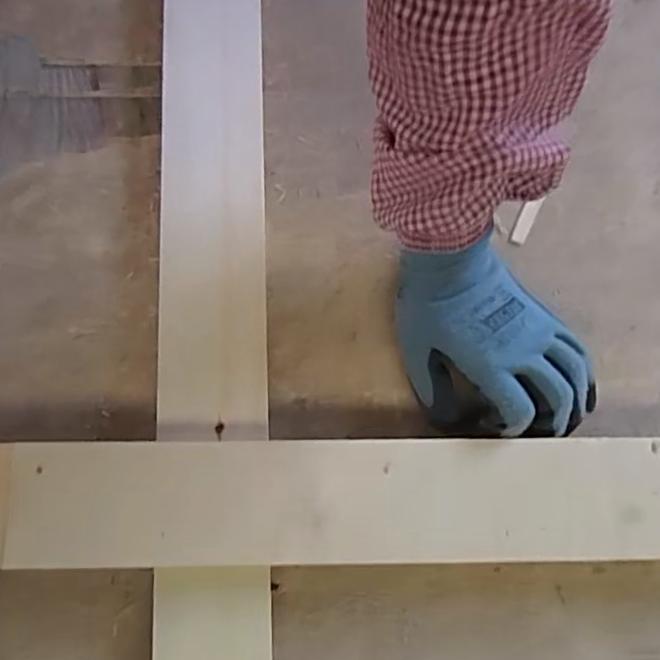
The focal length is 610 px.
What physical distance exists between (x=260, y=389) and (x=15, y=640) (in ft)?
0.706

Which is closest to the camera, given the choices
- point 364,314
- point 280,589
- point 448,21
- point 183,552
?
point 448,21

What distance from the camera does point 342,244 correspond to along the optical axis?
0.434 meters

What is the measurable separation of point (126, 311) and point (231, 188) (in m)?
0.109

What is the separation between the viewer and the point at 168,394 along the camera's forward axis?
373mm

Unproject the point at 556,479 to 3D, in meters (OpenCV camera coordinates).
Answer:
(0.134, 0.090, 0.372)

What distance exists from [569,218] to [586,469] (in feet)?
0.593

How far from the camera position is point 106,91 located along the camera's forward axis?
1.452 ft

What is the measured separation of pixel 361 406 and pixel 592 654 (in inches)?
8.19

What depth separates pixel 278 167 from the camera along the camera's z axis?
1.439ft

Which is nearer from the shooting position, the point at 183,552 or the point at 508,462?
the point at 183,552

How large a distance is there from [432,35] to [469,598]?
1.037 feet

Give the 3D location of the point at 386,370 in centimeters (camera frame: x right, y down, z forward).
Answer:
(3.7, 2.8, 41.4)

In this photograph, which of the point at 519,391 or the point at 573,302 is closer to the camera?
the point at 519,391

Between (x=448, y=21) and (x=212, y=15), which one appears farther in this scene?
(x=212, y=15)

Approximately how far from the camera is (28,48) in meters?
0.441

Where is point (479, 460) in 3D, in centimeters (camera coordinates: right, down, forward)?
(8.8, 7.9, 36.8)

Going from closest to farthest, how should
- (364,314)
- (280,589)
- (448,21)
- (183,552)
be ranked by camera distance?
(448,21) < (183,552) < (280,589) < (364,314)

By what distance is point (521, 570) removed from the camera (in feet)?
1.274

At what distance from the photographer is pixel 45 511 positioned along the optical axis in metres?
0.328

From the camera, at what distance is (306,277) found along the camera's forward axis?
1.398ft

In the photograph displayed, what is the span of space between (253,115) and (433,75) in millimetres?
180

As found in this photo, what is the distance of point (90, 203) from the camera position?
41.6 cm
